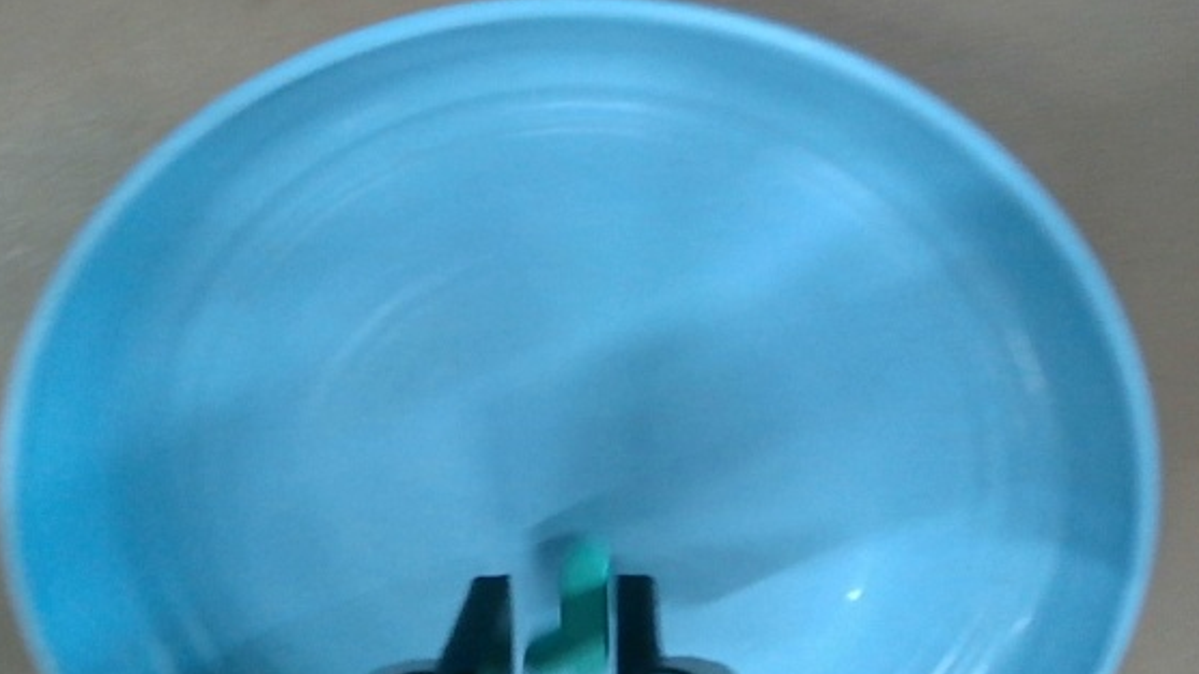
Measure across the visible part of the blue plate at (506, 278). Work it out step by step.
True size ≈ 18.3 cm
Edges: (17, 364), (1150, 409)
Size in pixels = √((1150 - 17)² + (409 - 364)²) = 1134 px
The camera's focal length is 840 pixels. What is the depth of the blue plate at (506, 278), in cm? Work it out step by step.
Depth = focal length × true size / size in pixels = 840 × 18.3 / 1134 = 13.6 cm
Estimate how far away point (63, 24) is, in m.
0.136
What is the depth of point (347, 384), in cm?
15.2
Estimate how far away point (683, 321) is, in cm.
15.0
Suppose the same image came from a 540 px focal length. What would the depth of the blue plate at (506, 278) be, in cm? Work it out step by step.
Depth = focal length × true size / size in pixels = 540 × 18.3 / 1134 = 8.7 cm
